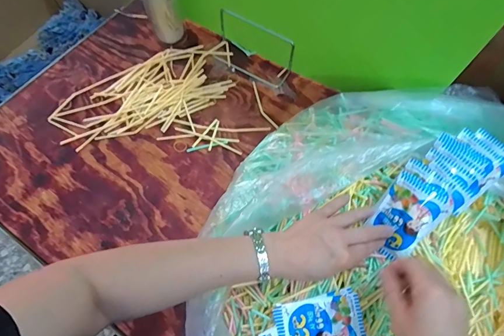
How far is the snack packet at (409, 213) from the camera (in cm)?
43.5
